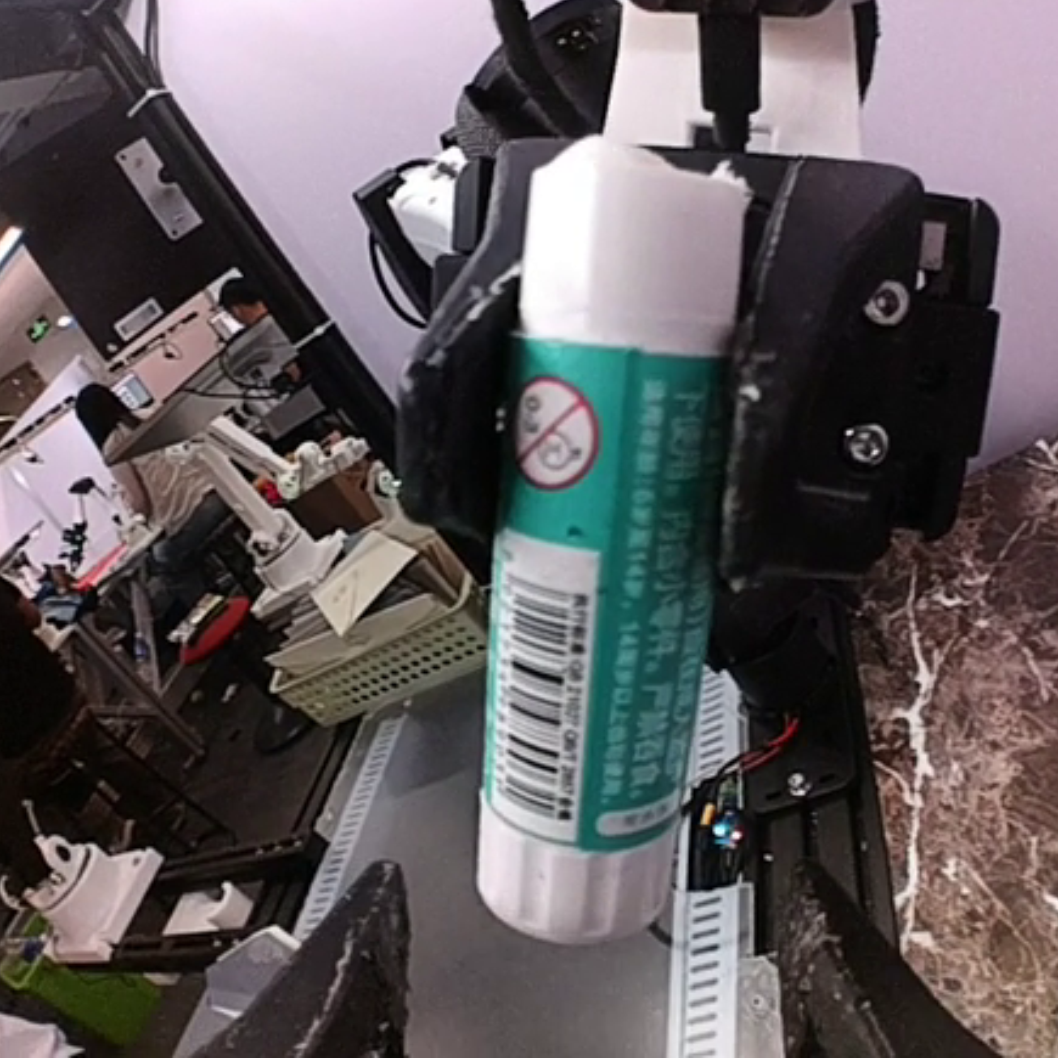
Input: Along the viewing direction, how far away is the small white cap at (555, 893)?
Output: 8.2 centimetres.
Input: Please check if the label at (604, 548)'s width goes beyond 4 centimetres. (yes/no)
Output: No.
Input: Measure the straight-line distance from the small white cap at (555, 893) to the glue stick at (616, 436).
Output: 5.0 centimetres.
